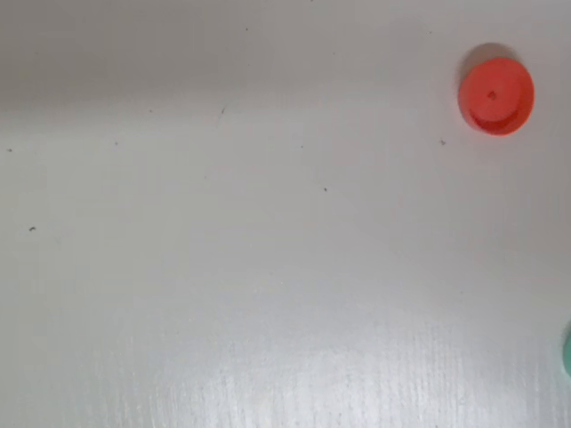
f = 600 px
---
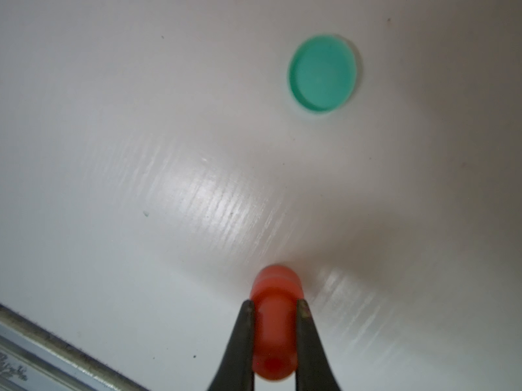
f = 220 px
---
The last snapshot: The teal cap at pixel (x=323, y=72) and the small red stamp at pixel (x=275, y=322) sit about 9.1 centimeters from each other.
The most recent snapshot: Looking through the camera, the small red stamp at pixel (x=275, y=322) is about 7.7 centimeters away.
